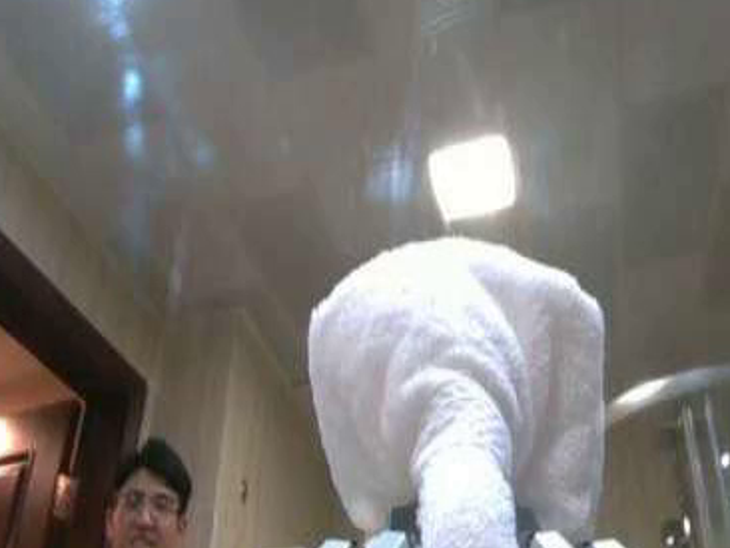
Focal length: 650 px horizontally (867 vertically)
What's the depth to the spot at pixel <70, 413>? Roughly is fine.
I'd estimate 217 cm.

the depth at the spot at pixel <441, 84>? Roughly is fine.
The depth is 165 cm.

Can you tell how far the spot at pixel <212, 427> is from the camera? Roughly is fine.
The depth is 215 cm.

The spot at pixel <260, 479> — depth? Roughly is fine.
It's about 232 cm away.

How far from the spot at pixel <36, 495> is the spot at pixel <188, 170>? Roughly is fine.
Around 92 cm, point to point.

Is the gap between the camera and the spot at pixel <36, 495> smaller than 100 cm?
no

